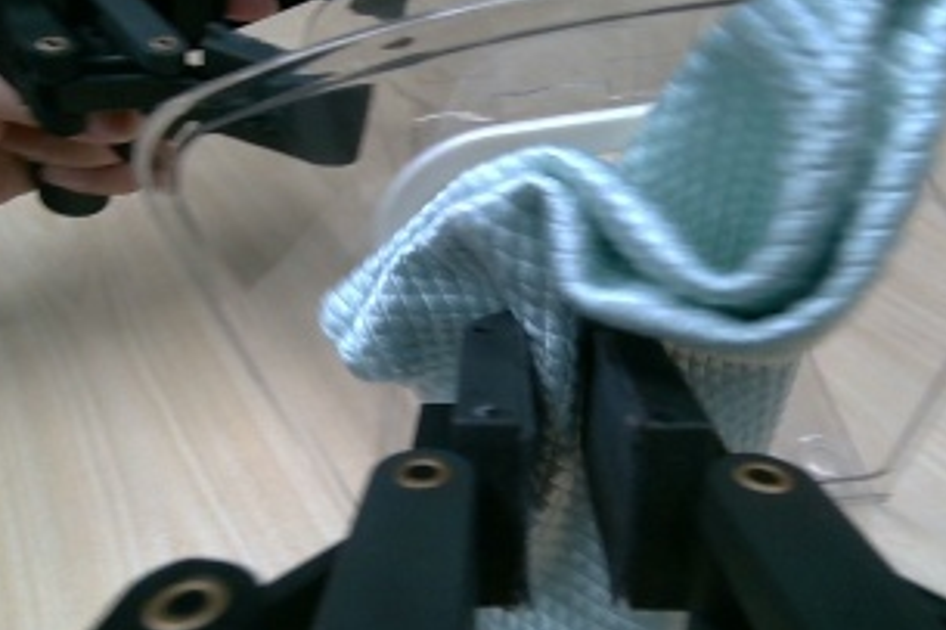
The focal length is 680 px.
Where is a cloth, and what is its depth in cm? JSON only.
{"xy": [711, 243], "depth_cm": 8.6}
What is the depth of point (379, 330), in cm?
9.8
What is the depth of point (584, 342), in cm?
9.3
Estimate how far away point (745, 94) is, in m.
0.081
